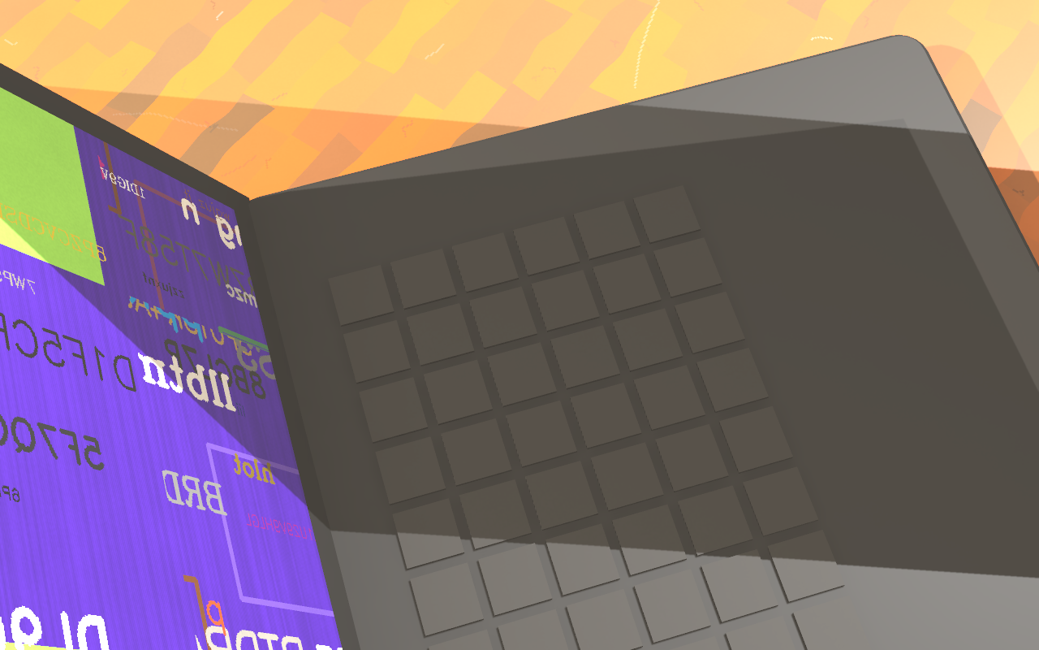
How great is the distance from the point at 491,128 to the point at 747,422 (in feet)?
0.428

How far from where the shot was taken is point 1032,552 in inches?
15.58

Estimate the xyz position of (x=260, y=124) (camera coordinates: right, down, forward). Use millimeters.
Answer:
(-84, -65, 472)

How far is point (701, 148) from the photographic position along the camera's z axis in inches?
17.82

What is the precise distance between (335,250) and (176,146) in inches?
2.83

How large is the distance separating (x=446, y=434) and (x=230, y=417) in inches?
2.47

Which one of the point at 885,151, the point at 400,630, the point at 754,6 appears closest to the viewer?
the point at 400,630

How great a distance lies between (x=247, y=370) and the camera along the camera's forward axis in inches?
15.70

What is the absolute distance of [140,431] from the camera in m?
0.343

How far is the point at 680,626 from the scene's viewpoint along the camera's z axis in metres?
0.386

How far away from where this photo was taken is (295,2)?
0.493m

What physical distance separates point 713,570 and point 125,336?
6.49 inches

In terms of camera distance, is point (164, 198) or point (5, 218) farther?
point (164, 198)

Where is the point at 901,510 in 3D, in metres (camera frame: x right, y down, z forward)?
(0.105, 0.051, 0.401)

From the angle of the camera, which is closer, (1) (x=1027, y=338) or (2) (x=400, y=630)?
(2) (x=400, y=630)

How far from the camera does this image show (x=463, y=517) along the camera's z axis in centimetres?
40.1

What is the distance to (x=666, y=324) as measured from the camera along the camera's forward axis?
0.425 meters

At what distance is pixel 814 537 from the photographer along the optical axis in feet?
1.302

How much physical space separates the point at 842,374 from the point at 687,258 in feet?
0.185

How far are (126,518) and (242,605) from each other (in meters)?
0.039

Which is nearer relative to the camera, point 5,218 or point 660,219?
point 5,218

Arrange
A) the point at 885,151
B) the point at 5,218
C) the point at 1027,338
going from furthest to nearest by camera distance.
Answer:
the point at 885,151
the point at 1027,338
the point at 5,218

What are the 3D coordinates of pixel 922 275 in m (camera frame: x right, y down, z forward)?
(0.119, -0.015, 0.433)
